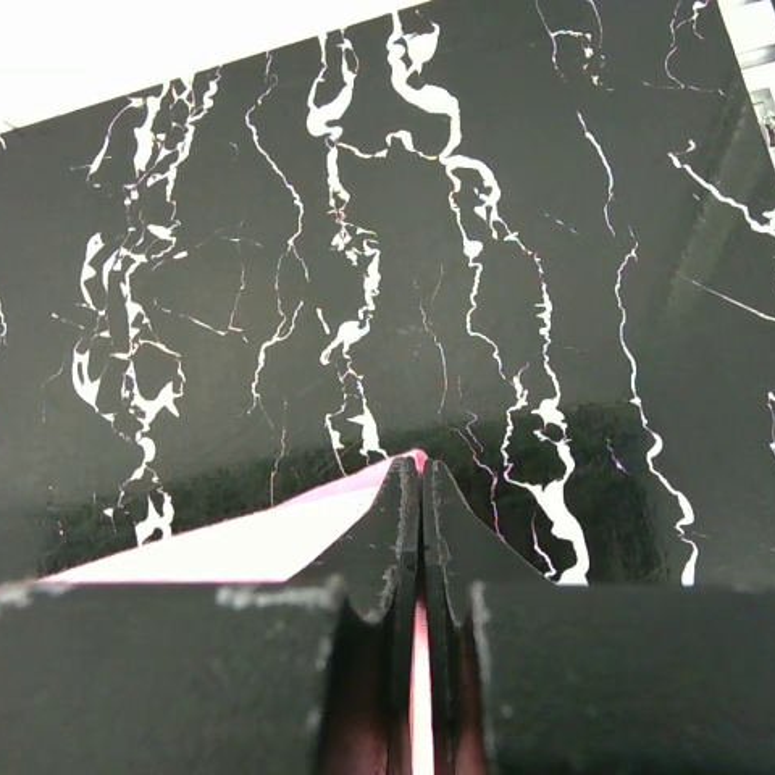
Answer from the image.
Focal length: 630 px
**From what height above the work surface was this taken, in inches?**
The camera is at 8.7 inches.

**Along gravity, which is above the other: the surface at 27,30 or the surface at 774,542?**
It's the surface at 27,30.

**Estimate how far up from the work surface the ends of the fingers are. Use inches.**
The tips are 2.9 inches up.

